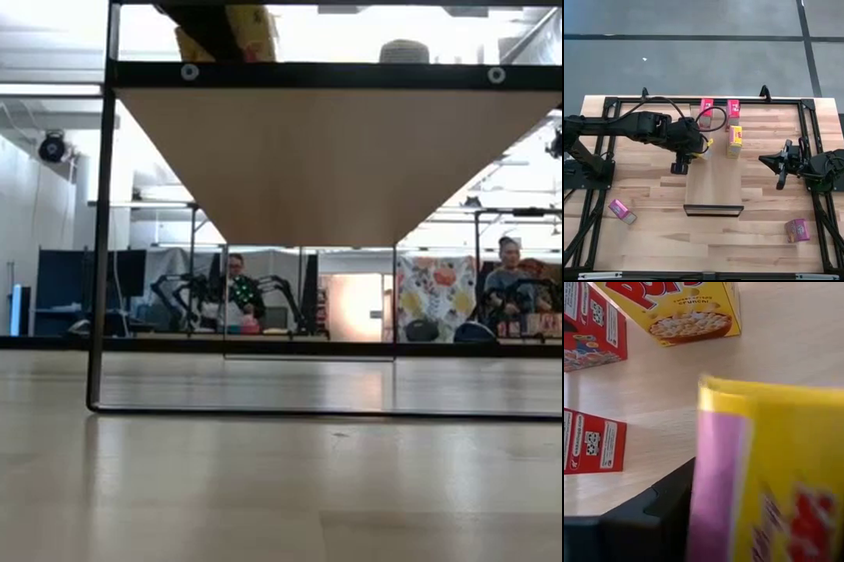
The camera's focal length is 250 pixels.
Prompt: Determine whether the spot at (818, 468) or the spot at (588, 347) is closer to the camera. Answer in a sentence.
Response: The closer one is the spot at (818, 468).

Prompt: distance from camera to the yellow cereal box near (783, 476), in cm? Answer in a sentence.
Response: Its depth is about 6.0 cm.

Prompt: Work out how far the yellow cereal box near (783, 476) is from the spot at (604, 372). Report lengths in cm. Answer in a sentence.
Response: I get 22.3 cm.

